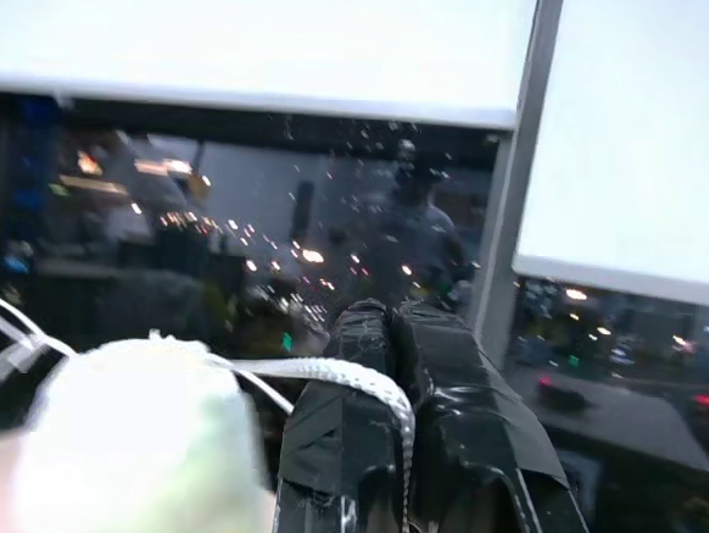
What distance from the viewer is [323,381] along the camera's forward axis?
0.065 metres

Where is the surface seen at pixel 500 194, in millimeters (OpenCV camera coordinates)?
(240, -118, 803)

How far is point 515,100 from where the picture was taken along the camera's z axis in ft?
2.608

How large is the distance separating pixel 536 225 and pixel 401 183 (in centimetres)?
27.9

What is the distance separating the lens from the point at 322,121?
3.063 feet

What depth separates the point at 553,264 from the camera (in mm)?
756

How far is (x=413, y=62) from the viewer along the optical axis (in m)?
0.850

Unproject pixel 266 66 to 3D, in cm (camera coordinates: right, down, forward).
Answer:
(-17.0, -38.4, 92.0)

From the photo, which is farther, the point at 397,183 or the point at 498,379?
the point at 397,183

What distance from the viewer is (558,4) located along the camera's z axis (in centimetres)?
75.3

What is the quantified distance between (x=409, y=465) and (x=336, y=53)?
926mm

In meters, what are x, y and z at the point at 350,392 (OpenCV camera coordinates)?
(-0.001, 0.016, 0.062)

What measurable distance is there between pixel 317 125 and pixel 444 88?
0.831 ft

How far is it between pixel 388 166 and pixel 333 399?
0.912 meters

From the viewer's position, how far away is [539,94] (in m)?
0.765

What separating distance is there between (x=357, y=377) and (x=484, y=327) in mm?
783

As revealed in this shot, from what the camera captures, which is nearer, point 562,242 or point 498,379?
point 498,379

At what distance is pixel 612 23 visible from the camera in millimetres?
731

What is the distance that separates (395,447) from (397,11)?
92.7 cm

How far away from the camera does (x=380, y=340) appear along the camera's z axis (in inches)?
2.90

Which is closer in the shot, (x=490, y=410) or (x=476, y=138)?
(x=490, y=410)
